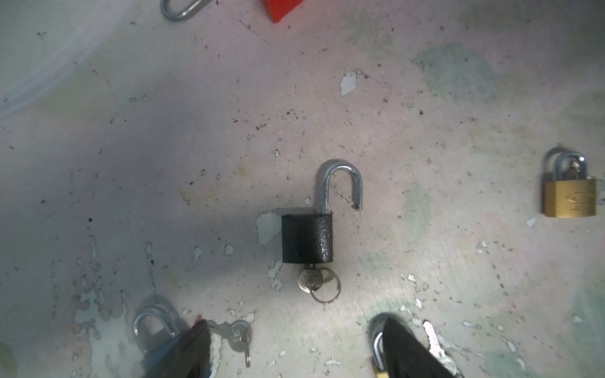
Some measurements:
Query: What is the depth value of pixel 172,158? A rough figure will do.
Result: 15 cm
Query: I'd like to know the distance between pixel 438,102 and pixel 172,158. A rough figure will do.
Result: 18 cm
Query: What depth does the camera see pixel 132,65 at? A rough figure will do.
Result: 15 cm
